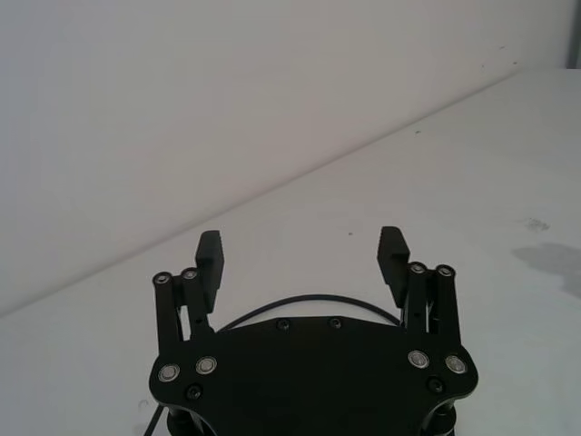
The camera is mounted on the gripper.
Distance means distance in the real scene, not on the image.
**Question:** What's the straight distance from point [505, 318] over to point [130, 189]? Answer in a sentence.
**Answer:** The direct distance between point [505, 318] and point [130, 189] works out to 0.422 metres.

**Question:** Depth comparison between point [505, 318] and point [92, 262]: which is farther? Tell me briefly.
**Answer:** For point [505, 318] versus point [92, 262], the deeper object is point [92, 262].

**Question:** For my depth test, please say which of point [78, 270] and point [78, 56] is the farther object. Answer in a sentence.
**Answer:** Out of point [78, 270] and point [78, 56], the one further from the camera is point [78, 270].

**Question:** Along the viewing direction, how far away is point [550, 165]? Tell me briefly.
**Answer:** Point [550, 165] is at a depth of 0.424 metres.

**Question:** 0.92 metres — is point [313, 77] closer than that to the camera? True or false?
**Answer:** True.

